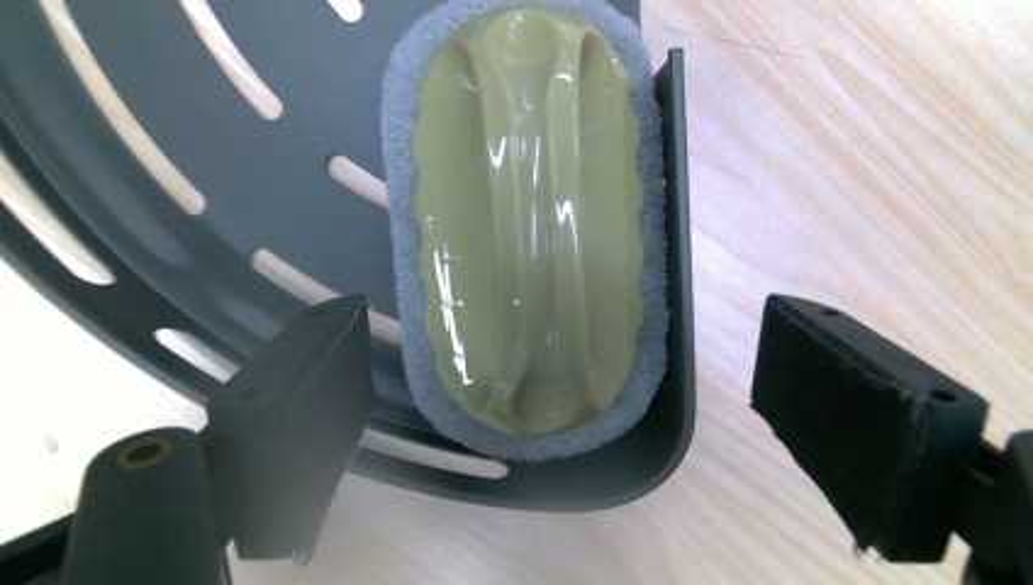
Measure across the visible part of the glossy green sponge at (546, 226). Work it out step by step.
Physical size: about 7.6 cm
Endpoints: (394, 235), (661, 221)
Size in pixels = sqrt((661 - 394)^2 + (235 - 221)^2) = 267 px
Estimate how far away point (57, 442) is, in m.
0.182
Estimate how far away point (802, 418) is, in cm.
8.5
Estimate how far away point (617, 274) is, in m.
0.144
